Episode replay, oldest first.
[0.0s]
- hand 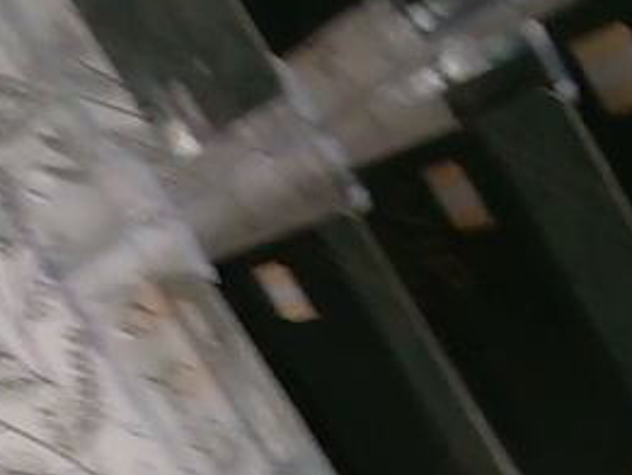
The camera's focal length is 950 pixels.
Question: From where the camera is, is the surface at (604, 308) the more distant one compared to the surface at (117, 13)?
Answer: no

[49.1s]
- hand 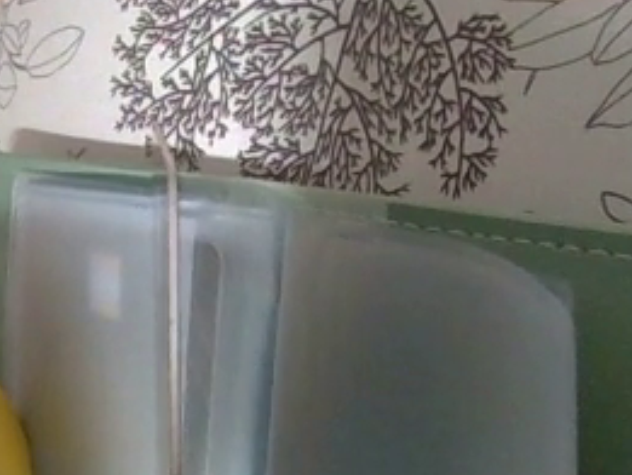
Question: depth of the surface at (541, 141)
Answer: I'd estimate 12.1 cm.

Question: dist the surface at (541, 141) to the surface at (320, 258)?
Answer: About 3.1 cm, straight-line.

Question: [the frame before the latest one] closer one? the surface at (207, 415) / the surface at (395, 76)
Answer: It looks like the surface at (395, 76) is nearer.

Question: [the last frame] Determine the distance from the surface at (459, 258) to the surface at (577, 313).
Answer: Somewhere around 1.4 cm.

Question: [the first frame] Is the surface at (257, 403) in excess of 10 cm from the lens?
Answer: yes

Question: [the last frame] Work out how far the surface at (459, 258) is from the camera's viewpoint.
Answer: 11.5 cm or so.

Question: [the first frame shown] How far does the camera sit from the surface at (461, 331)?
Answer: About 16.8 cm.

